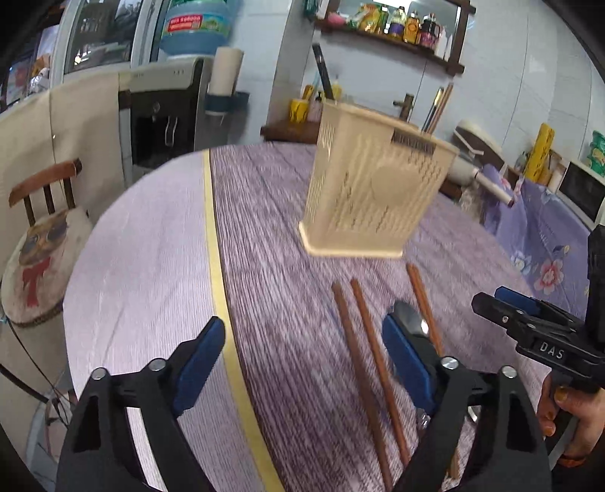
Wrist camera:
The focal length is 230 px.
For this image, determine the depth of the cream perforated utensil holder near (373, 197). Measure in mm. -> 212 mm or so.
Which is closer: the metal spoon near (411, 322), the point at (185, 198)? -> Looks like the metal spoon near (411, 322).
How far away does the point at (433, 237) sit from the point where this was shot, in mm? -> 351 mm, roughly.
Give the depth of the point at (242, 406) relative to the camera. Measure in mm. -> Its depth is about 123 mm.
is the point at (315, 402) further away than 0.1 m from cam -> Yes.
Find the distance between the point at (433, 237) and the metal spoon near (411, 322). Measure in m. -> Best guess: 0.23 m.
